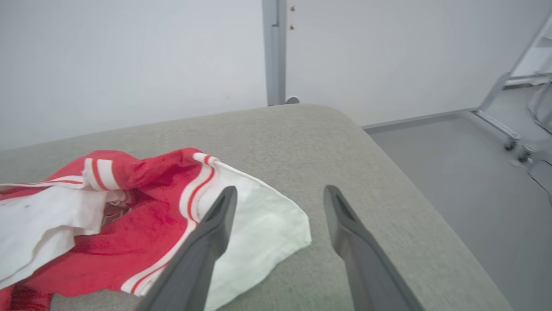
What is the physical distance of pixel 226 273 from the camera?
179 millimetres

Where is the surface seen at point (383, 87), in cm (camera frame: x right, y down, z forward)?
(35.9, -22.6, 71.0)

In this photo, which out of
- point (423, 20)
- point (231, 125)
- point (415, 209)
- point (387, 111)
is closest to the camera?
point (415, 209)

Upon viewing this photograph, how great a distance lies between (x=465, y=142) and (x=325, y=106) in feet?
2.764

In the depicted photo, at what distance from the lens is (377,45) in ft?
1.973

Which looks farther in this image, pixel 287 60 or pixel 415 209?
pixel 287 60

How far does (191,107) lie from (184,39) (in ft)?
0.507

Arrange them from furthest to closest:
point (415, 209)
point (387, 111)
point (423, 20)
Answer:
point (387, 111), point (423, 20), point (415, 209)

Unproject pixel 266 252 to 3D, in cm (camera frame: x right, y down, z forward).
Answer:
(-0.8, 8.8, 19.4)

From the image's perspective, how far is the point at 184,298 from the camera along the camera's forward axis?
0.060m

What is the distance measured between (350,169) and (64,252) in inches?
11.70

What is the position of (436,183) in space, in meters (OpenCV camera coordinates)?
(0.562, 0.097, 0.744)

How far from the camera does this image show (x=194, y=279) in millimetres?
66

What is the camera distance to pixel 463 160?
81.2 centimetres

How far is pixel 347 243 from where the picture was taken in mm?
77

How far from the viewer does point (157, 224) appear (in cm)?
20.4

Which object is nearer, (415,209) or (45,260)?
(45,260)

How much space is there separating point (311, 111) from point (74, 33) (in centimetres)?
45.0

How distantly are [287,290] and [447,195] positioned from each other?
2.541 ft

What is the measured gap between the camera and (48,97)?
1.384ft

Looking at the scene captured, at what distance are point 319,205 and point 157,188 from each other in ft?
0.537

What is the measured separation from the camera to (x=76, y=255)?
166mm
